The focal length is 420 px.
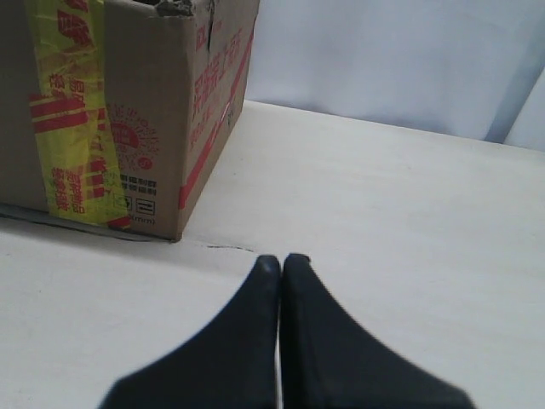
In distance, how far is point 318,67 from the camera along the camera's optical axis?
652 mm

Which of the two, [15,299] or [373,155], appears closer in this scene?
[15,299]

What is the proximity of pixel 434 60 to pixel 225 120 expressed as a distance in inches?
13.45

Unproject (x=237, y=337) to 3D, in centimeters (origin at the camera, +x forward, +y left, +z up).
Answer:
(7.2, 0.6, -2.6)

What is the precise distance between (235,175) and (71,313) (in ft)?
0.780

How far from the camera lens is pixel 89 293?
0.330 metres

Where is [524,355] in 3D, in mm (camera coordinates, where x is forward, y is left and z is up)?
(339, -202, -135)

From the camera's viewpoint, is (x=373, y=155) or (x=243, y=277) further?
(x=373, y=155)

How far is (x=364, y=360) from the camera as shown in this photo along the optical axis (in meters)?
0.066

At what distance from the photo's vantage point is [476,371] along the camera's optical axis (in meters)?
0.321

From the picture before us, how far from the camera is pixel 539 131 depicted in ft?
2.171

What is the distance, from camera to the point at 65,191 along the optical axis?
1.222 ft

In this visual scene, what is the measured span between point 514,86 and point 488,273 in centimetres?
36.0

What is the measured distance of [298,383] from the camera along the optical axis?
2.80 inches

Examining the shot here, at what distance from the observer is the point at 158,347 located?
0.985ft

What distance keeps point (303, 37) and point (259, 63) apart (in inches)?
3.09

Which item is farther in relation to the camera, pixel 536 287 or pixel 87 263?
pixel 536 287

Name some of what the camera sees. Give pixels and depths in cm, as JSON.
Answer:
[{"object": "taped box", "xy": [127, 111], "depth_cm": 32.1}]
